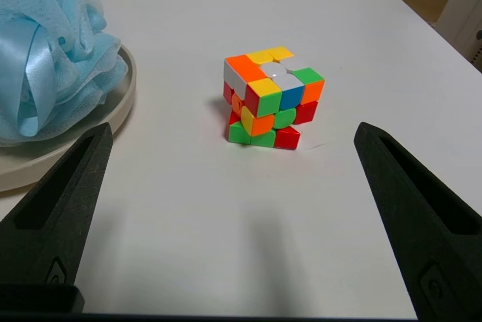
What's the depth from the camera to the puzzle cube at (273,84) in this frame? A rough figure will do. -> approx. 23 centimetres
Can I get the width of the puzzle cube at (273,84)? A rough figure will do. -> approx. 8 centimetres
